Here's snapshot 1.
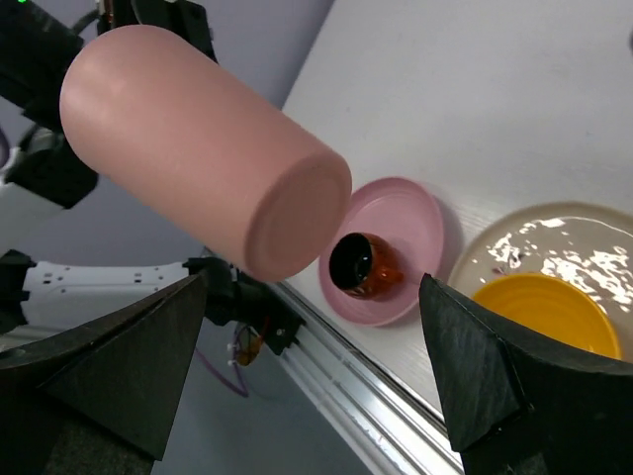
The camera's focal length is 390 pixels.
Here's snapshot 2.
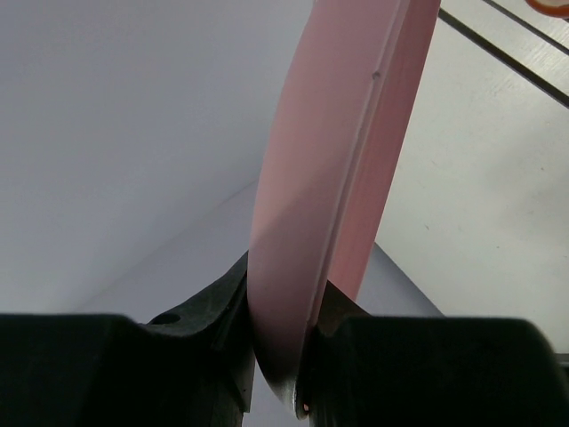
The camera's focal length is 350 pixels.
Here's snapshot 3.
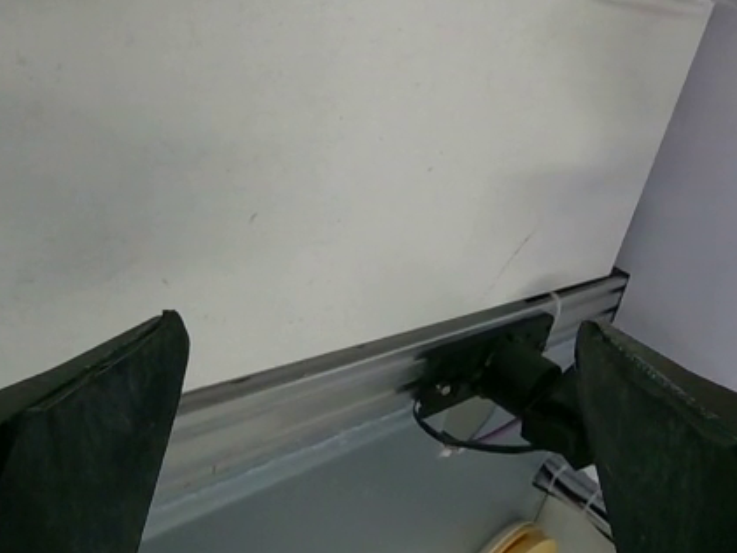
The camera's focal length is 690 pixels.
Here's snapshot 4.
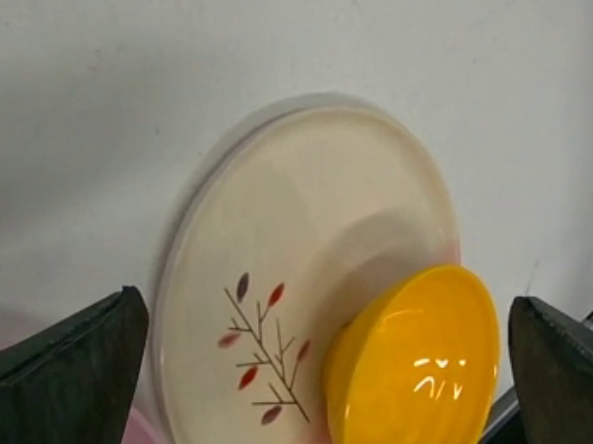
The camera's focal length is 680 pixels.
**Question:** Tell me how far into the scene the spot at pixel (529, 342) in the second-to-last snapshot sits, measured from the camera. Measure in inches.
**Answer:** Looks like 27.8 in.

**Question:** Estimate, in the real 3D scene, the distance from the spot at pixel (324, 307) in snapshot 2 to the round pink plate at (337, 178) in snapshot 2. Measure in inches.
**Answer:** 1.3 in or so.

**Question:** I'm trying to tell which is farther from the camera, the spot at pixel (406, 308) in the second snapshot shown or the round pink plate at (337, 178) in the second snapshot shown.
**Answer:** I'd go with the spot at pixel (406, 308) in the second snapshot shown.

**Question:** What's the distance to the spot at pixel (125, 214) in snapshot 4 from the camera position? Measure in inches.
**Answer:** I'd estimate 10.7 in.

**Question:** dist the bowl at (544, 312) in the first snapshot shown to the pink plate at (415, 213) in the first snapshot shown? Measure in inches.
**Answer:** Looks like 8.0 in.

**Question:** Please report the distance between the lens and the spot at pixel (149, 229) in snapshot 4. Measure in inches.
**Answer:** I'd estimate 11.1 in.

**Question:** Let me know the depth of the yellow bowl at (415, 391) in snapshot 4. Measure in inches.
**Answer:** Maybe 14.3 in.

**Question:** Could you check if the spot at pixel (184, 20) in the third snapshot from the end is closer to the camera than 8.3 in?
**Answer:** No

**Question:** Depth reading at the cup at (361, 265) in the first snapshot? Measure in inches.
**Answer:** I'd estimate 18.7 in.

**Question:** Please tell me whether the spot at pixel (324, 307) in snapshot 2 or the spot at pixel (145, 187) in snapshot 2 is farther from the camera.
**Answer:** Looks like the spot at pixel (145, 187) in snapshot 2.

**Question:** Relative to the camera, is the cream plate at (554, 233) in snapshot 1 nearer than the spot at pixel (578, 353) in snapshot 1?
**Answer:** No

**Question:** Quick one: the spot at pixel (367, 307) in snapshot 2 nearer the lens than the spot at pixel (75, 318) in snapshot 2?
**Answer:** No

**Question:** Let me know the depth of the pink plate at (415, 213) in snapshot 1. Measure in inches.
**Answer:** Its depth is about 19.5 in.

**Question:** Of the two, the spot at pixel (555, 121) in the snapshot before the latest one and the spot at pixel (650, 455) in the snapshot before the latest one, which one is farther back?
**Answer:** Farther: the spot at pixel (555, 121) in the snapshot before the latest one

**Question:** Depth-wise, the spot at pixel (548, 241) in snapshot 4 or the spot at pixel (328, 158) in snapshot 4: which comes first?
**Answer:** the spot at pixel (328, 158) in snapshot 4

